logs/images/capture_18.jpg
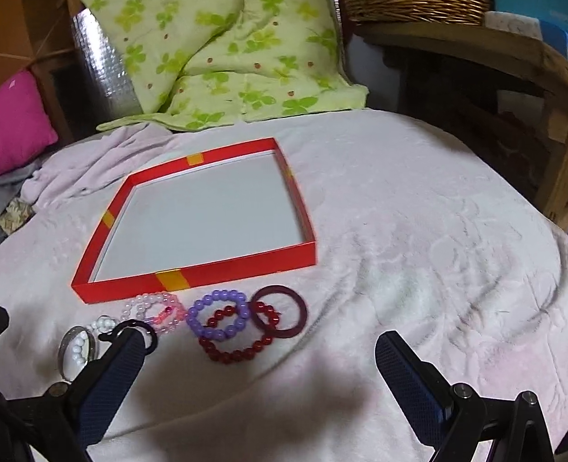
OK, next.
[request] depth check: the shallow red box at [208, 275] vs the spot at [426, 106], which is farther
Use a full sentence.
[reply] Between the shallow red box at [208, 275] and the spot at [426, 106], the more distant from the lens is the spot at [426, 106].
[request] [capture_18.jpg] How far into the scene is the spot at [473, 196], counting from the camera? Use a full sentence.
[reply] The picture puts the spot at [473, 196] at a depth of 33.6 centimetres.
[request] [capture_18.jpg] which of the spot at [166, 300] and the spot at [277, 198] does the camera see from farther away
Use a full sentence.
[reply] Of the two, the spot at [166, 300] and the spot at [277, 198], the farther is the spot at [277, 198].
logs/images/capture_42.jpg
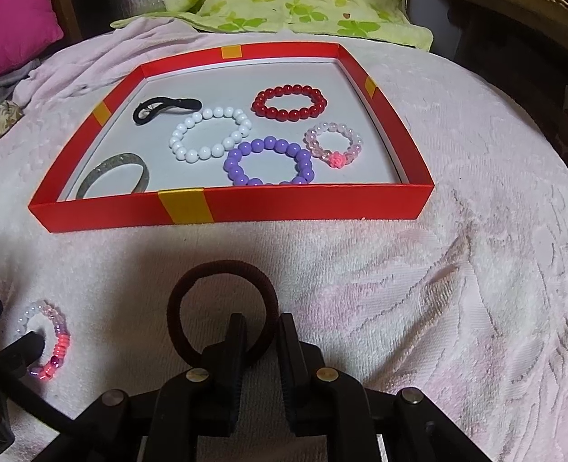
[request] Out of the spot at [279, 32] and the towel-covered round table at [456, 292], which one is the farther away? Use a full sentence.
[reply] When the spot at [279, 32] and the towel-covered round table at [456, 292] are compared by camera distance, the farther is the spot at [279, 32].
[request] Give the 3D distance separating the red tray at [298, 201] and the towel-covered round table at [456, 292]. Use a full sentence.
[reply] In the real scene, the red tray at [298, 201] and the towel-covered round table at [456, 292] are separated by 9.9 centimetres, point to point.
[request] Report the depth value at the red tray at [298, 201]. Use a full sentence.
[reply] The picture puts the red tray at [298, 201] at a depth of 14.5 centimetres.
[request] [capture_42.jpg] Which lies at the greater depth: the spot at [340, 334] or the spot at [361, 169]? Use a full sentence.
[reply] Between the spot at [340, 334] and the spot at [361, 169], the object deeper in the scene is the spot at [361, 169].
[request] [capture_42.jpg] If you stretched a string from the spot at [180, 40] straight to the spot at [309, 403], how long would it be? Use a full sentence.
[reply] The direct distance between the spot at [180, 40] and the spot at [309, 403] works out to 60.1 centimetres.
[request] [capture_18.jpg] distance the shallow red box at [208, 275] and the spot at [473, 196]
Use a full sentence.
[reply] Measured point to point, the shallow red box at [208, 275] and the spot at [473, 196] are 37.1 centimetres apart.
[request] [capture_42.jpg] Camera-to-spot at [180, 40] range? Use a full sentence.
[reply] The camera sees the spot at [180, 40] at a depth of 43.0 centimetres.
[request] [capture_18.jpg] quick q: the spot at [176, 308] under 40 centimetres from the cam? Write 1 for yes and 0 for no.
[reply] 1
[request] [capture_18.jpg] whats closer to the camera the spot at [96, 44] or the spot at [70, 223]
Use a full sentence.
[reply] Of the two, the spot at [96, 44] and the spot at [70, 223], the one nearest the camera is the spot at [70, 223].
